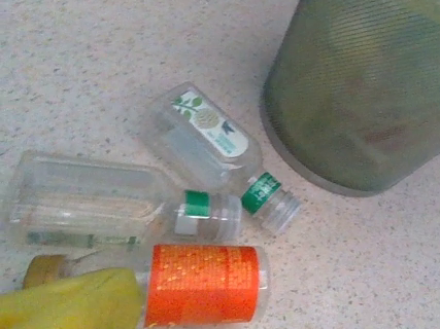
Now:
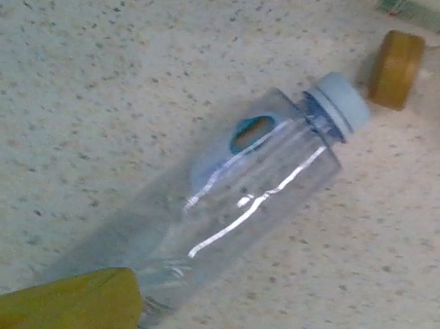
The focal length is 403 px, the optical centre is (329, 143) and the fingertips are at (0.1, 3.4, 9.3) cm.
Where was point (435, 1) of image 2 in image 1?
[67, 227]
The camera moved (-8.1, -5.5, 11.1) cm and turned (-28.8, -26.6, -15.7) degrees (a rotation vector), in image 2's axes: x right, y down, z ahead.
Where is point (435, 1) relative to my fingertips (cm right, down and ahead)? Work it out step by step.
Same point in image 1: (67, 227)
Lens distortion: small
Without the rotation = (67, 227) rotated by (28.8, 26.6, 15.7) degrees = (293, -22)
Disparity in x = 293 − 435 = -142 px
Pixels from centre = 293 − 329 = -36 px
Depth = (focal length × move right − pixels from centre × move ahead) / disparity = (403 × (-8.1) − (-36) × 11.1) / (-142) = (-3264.3 − (-399.6)) / (-142) = -2864.7 / (-142) = 20.2 cm
Right of the camera = (x − centre x) × depth / focal length = (435 − 329) × 20.2 / 403 = 5.3 cm
Down from the camera = (y − centre y) × depth / focal length = (1 − 143) × 20.2 / 403 = -7.1 cm
From the fingertips = (right, down, depth) − fingertips = (5.3, -7.1, 20.2) − (0.1, 3.4, 9.3) = (5.2, -10.5, 10.9) cm
Between the fingers? no
